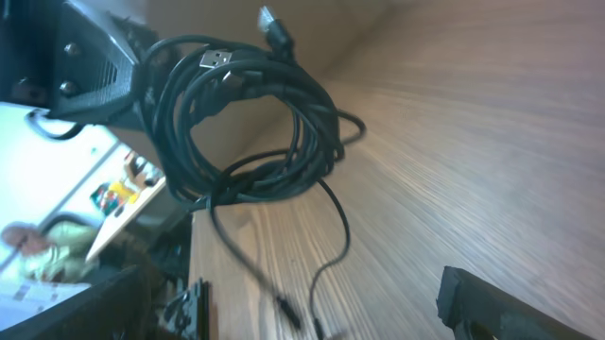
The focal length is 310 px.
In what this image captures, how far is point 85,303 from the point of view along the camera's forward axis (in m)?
0.067

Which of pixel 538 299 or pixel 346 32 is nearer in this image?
pixel 538 299

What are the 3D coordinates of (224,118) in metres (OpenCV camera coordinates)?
(-0.205, -0.139, 0.837)

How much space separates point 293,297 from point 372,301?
117mm

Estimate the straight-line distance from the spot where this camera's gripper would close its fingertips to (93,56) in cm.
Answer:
15.3

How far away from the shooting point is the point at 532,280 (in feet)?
0.756

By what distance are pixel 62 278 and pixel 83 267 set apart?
5.10 inches

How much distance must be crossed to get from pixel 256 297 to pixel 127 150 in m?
2.254

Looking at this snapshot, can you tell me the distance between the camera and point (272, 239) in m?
0.501

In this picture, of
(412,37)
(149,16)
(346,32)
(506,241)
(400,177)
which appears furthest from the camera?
(346,32)

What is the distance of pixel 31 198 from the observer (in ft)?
7.758

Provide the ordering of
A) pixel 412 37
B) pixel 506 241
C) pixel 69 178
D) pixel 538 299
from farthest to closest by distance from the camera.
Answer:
pixel 69 178
pixel 412 37
pixel 506 241
pixel 538 299

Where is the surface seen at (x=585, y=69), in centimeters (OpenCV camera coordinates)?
(29.3, -10.3, 31.2)

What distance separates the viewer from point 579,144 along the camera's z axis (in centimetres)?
27.0

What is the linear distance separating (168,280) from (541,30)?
7.887 ft

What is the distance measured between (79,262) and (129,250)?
1.065ft

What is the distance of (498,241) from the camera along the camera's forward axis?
26.4 cm

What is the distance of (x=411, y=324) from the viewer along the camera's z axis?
26.9 cm

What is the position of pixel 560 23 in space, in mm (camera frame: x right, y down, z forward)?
(322, -181, 376)

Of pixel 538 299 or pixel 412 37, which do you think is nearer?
pixel 538 299

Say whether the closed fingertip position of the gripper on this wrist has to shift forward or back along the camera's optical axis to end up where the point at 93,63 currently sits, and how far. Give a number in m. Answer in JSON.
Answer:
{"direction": "forward", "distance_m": 0.061}

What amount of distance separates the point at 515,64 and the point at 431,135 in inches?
5.22

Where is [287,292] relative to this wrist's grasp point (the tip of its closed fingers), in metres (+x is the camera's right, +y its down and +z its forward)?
(-0.015, 0.126, 0.304)

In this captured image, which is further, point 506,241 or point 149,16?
point 149,16

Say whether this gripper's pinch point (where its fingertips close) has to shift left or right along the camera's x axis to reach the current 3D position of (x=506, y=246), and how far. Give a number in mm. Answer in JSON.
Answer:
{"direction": "right", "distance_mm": 176}

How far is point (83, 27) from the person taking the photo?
15.6 cm

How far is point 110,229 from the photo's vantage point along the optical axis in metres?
2.128
